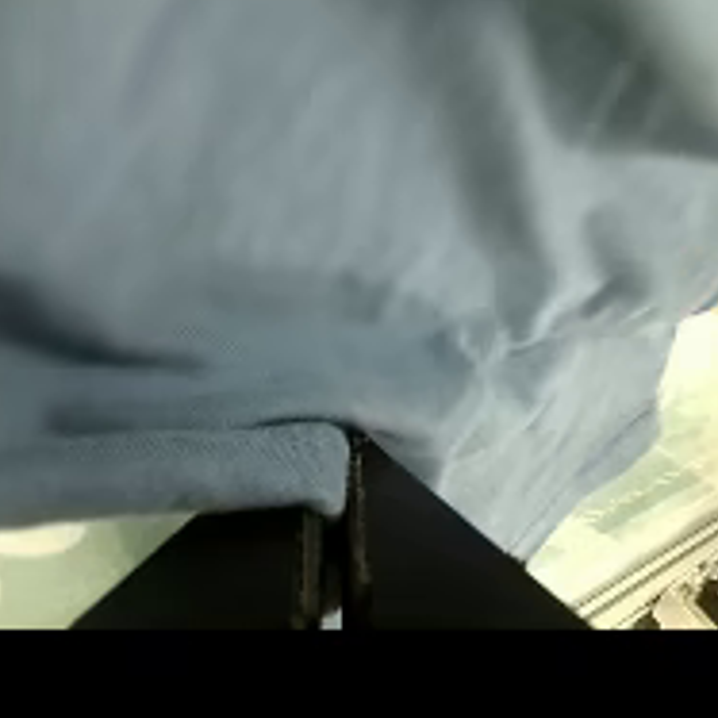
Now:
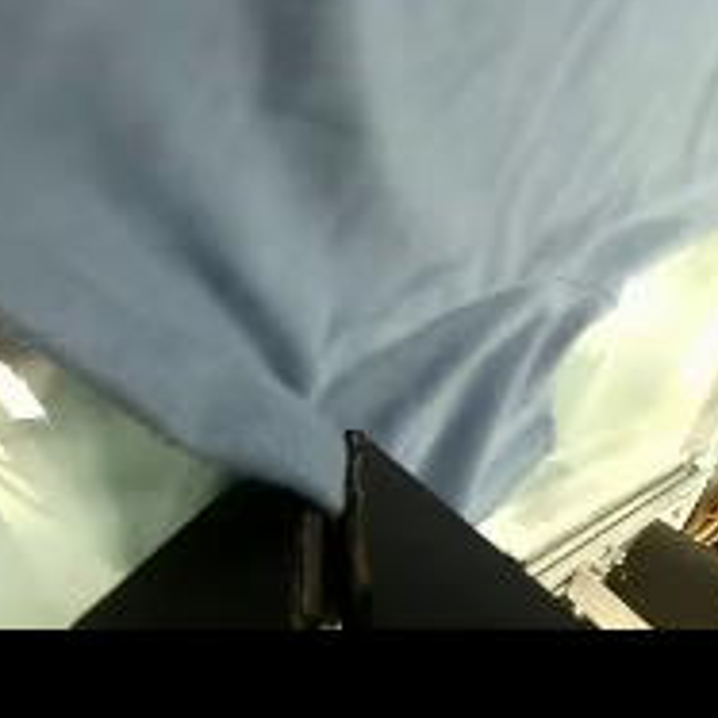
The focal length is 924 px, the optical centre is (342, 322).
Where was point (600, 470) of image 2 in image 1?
[692, 493]
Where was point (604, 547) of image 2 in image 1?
[698, 563]
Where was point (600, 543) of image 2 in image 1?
[694, 559]
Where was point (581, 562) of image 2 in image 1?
[671, 581]
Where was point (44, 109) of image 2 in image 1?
out of view
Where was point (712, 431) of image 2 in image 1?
out of view
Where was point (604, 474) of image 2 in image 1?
[698, 495]
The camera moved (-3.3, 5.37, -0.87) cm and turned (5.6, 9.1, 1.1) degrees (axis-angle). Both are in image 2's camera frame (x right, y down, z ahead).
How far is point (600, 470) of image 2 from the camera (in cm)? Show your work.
In image 1: (692, 493)
Lens distortion: small
With the camera's turn undone = (692, 493) rotated by (-5.6, -9.1, -1.1) degrees = (542, 573)
Parallax in y = 573 - 470 = 103 px
Pixels from centre = 573 - 322 = 251 px
Depth = (focal length * move down - pixels from centre * move ahead) / parallax = (924 * 5.37 - 251 * (-0.87)) / 103 = (4961.88 - (-218.37)) / 103 = 5180.25 / 103 = 50.3 cm
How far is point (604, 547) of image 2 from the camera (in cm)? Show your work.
In image 1: (698, 563)
Lens distortion: small
With the camera's turn undone = (698, 563) rotated by (-5.6, -9.1, -1.1) degrees = (551, 643)
Parallax in y = 643 - 547 = 96 px
Pixels from centre = 643 - 322 = 321 px
Depth = (focal length * move down - pixels from centre * move ahead) / parallax = (924 * 5.37 - 321 * (-0.87)) / 96 = (4961.88 - (-279.27)) / 96 = 5241.15 / 96 = 54.6 cm
